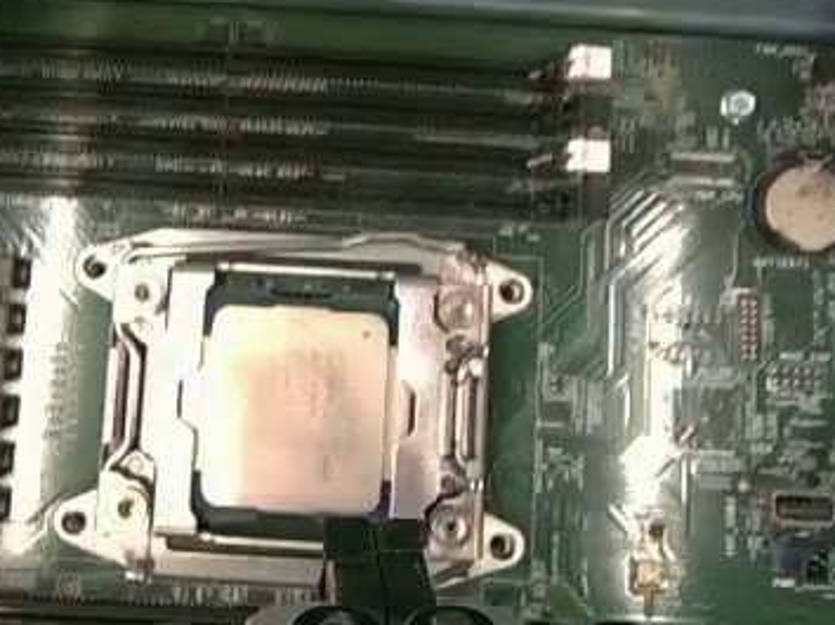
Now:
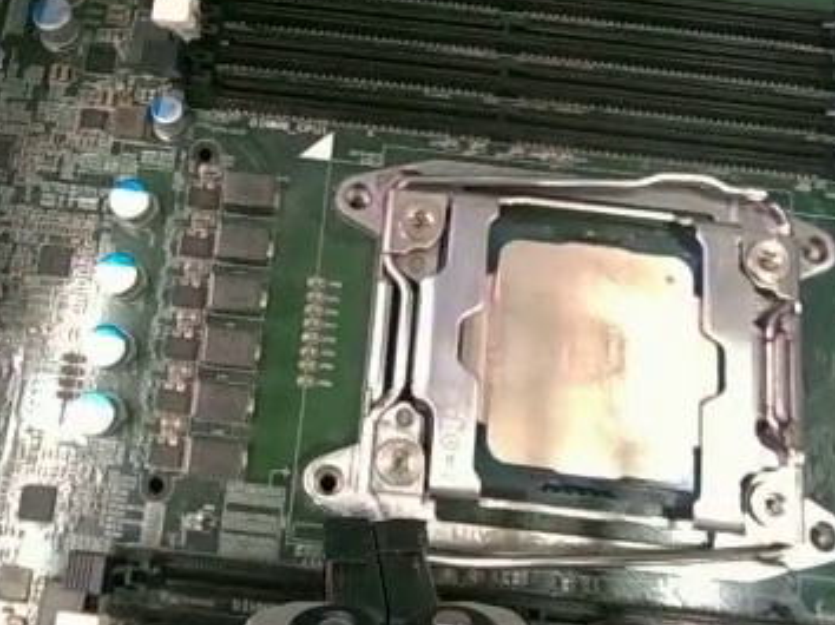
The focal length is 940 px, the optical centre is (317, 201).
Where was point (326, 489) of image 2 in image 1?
[70, 530]
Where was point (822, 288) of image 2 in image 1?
[518, 326]
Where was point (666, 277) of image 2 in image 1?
[363, 332]
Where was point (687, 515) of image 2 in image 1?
hidden
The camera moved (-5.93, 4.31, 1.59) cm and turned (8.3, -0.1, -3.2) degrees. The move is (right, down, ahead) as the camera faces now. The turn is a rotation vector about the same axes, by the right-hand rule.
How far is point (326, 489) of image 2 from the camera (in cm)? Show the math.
Match in image 1: (70, 530)
Lens distortion: small
Without the rotation = (70, 530) rotated by (-8.3, 0.1, 3.2) degrees = (33, 676)
Disparity in x = 33 - 326 = -293 px
Pixels from centre = 33 - 317 = -284 px
Depth = (focal length * move right - pixels from centre * move ahead) / disparity = (940 * (-5.93) - (-284) * 1.59) / (-293) = (-5574.2 - (-451.56)) / (-293) = -5122.64 / (-293) = 17.5 cm
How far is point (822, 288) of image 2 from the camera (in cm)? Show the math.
Match in image 1: (518, 326)
Lens distortion: small
Without the rotation = (518, 326) rotated by (-8.3, 0.1, 3.2) degrees = (515, 480)
Disparity in x = 515 - 822 = -307 px
Pixels from centre = 515 - 317 = 198 px
Depth = (focal length * move right - pixels from centre * move ahead) / disparity = (940 * (-5.93) - 198 * 1.59) / (-307) = (-5574.2 - 314.82) / (-307) = -5889.02 / (-307) = 19.2 cm
